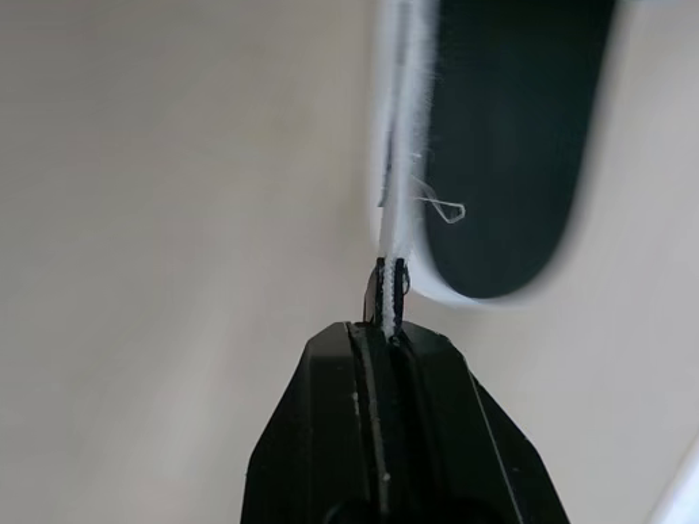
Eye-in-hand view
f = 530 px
depth of the spot at (268, 471): 61 millimetres
est. distance the spot at (461, 375) to the spot at (413, 379): 7 millimetres
the spot at (413, 379) depth value: 70 millimetres
